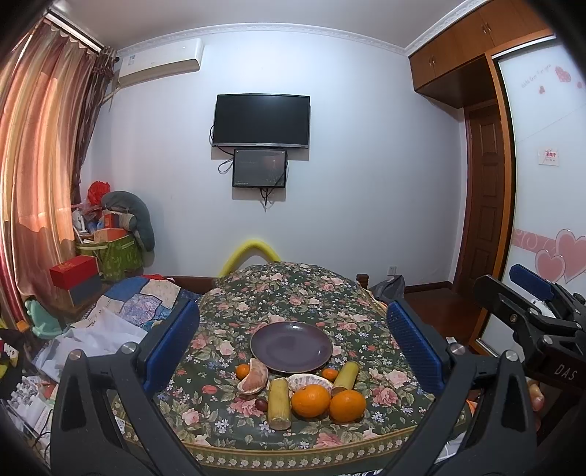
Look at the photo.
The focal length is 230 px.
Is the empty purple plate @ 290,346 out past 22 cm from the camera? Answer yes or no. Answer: yes
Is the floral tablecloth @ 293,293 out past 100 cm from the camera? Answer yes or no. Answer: no
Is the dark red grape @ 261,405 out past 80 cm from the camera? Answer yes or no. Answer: no
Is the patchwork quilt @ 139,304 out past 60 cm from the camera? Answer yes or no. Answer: yes
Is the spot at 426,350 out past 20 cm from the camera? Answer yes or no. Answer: no
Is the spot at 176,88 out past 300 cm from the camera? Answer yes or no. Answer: no
